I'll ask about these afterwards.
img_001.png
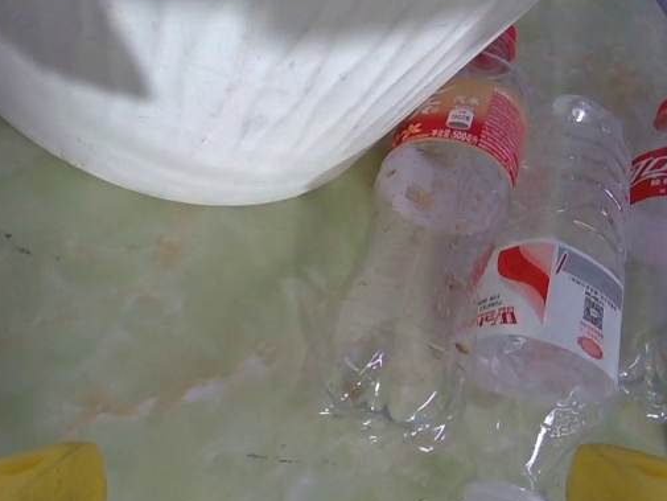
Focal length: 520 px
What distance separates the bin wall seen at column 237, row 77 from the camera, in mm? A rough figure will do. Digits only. 139
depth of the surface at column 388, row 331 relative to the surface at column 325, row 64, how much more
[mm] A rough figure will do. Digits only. 45
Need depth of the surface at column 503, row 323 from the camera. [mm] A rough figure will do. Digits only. 205
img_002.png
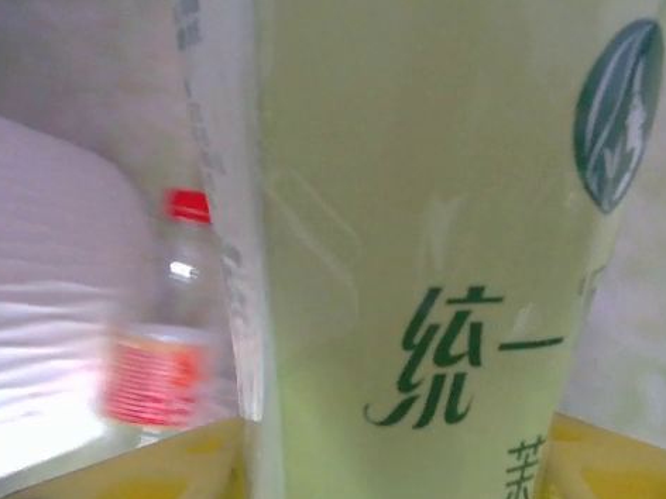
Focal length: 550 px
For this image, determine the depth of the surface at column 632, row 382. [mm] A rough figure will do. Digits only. 252
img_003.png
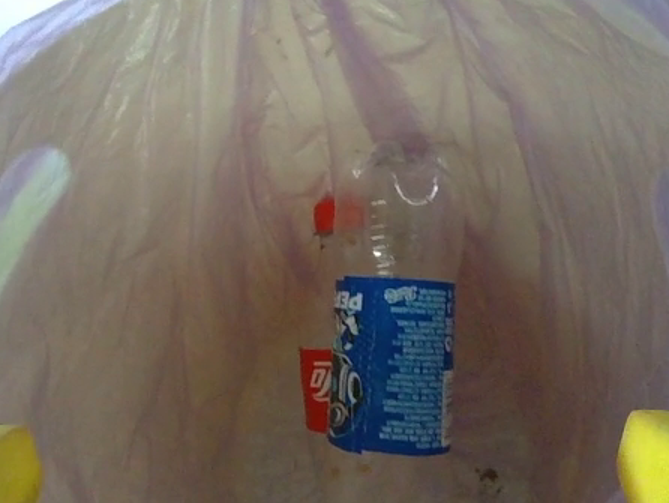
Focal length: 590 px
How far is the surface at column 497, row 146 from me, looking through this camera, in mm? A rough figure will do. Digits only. 253
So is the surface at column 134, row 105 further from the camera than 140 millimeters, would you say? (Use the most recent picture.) Yes
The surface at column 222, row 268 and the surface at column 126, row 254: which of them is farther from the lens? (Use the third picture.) surface at column 222, row 268
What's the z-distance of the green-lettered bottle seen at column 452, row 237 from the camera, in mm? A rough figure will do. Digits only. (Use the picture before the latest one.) 59
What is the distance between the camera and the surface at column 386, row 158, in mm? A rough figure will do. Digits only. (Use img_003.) 312
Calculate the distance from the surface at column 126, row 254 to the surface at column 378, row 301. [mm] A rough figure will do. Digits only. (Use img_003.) 127
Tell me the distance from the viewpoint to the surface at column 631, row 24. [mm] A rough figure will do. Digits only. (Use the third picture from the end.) 482
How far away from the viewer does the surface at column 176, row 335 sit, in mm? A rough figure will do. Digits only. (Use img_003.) 334
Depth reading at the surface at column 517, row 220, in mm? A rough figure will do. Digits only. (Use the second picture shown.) 59
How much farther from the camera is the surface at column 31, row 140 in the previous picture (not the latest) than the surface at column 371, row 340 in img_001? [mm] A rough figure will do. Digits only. 127
